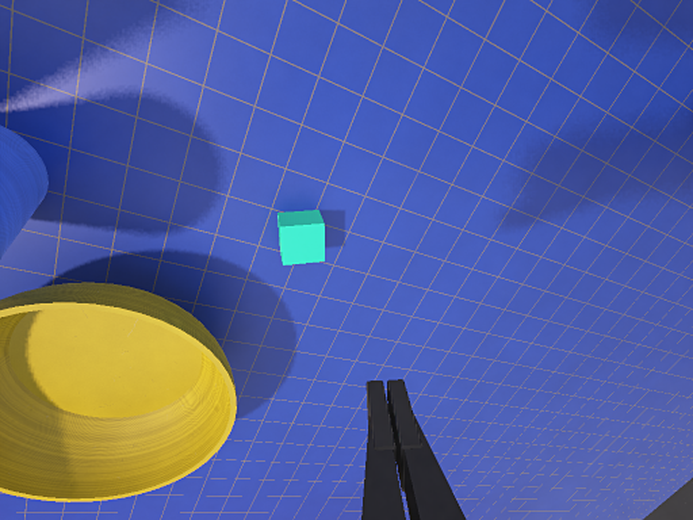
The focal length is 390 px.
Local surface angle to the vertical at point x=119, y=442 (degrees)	33 degrees
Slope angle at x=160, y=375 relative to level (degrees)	0 degrees
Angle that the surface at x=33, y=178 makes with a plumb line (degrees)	6 degrees
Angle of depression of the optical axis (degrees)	57 degrees
